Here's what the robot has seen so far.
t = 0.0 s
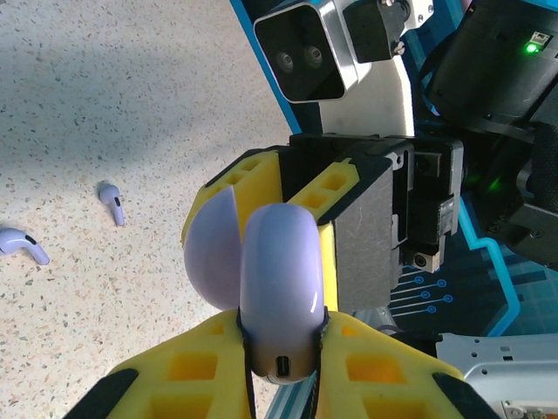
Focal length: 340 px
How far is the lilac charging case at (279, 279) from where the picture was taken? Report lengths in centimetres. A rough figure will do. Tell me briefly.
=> Approximately 8 centimetres.
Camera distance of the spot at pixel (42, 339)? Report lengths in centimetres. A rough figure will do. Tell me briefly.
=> Maybe 20 centimetres.
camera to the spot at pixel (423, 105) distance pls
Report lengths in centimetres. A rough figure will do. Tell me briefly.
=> 21 centimetres, roughly.
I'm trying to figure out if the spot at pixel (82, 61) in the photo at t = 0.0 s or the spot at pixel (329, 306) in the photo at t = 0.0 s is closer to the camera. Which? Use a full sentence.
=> It looks like the spot at pixel (329, 306) in the photo at t = 0.0 s is nearer.
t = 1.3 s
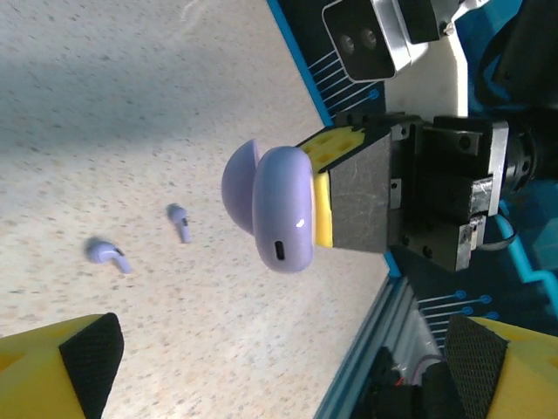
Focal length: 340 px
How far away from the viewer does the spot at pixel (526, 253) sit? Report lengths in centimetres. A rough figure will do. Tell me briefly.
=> The camera is 59 centimetres from the spot at pixel (526, 253).
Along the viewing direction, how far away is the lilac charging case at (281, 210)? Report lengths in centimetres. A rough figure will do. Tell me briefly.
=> It's 12 centimetres away.
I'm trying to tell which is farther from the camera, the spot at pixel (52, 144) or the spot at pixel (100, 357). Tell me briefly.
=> I think the spot at pixel (52, 144).
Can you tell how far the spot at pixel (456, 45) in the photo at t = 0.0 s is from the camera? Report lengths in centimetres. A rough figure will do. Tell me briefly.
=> It's roughly 18 centimetres from the lens.
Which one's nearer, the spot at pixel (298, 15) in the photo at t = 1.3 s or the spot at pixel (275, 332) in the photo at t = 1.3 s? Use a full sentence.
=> I'd say the spot at pixel (275, 332) in the photo at t = 1.3 s.
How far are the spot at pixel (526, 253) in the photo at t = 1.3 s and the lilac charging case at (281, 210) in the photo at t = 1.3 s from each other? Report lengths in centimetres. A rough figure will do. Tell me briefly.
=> Just about 64 centimetres.
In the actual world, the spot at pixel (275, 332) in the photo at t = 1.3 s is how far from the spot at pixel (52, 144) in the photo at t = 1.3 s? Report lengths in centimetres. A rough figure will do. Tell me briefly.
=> Roughly 27 centimetres in a straight line.
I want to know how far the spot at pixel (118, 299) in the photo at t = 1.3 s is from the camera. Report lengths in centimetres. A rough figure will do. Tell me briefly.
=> Looks like 25 centimetres.
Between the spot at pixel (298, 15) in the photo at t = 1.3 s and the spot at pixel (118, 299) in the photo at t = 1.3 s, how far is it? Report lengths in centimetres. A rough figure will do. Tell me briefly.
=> Estimated: 64 centimetres.
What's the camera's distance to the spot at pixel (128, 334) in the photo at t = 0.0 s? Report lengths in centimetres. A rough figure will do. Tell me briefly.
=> It's roughly 25 centimetres from the lens.
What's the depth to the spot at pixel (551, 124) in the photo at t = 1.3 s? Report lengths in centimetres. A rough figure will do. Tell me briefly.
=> Estimated at 19 centimetres.
